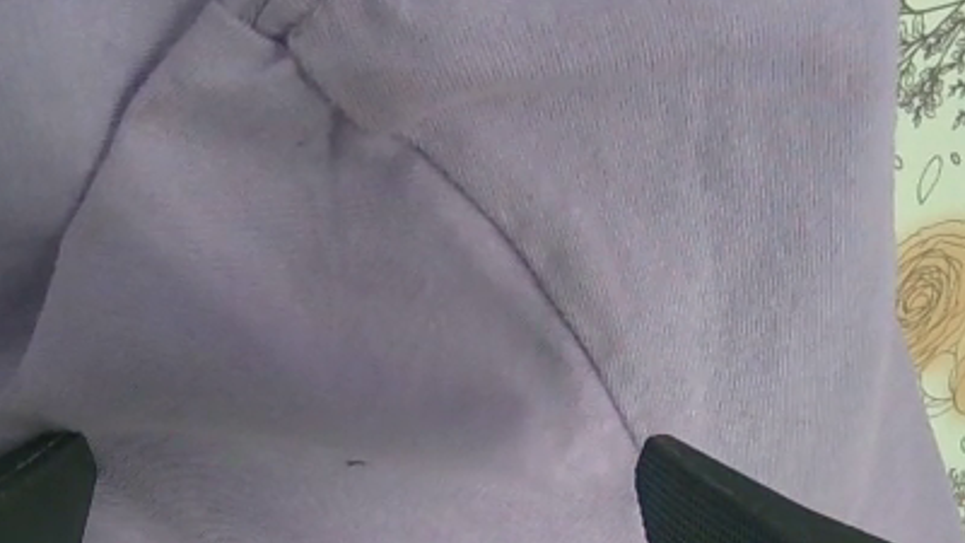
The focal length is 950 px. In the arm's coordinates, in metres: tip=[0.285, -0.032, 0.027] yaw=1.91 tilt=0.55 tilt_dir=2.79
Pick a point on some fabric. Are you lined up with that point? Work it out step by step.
Fabric: at (372, 138)
Where the gripper would land: (331, 422)
Error right in the image: about 0.009 m
Error up in the image: about 0.046 m
Image right, in the arm's axes = (cos(yaw), sin(yaw)) = (cos(1.91), sin(1.91)) = (-0.333, 0.943)
Image up, in the arm's axes = (-sin(yaw), cos(yaw)) = (-0.943, -0.333)
Move = error right * image right + error up * image up = 0.009 * (-0.333, 0.943) + 0.046 * (-0.943, -0.333) = (-0.046, -0.007) m
Target = tip + move = (0.285, -0.032) + (-0.046, -0.007) = (0.239, -0.039) m
Length of the move = sqrt((-0.046)^2 + (-0.007)^2) = 0.047 m
Lined up (within 0.02 m)? 0.047 >= 0.02, so no
